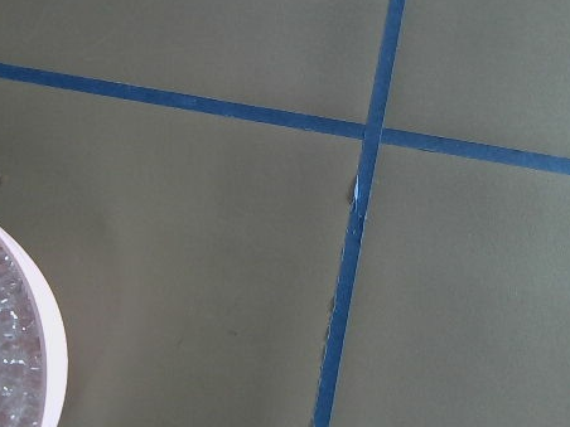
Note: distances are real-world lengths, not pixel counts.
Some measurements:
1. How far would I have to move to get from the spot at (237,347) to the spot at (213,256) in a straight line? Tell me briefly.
Straight line: 58 mm.
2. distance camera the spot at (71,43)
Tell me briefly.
Close to 388 mm.
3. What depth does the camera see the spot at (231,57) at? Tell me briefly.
Looks like 383 mm.
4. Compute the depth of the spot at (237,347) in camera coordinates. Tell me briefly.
356 mm.
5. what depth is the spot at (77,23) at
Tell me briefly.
That's 390 mm.
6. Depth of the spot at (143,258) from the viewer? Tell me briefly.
The camera is 366 mm from the spot at (143,258).
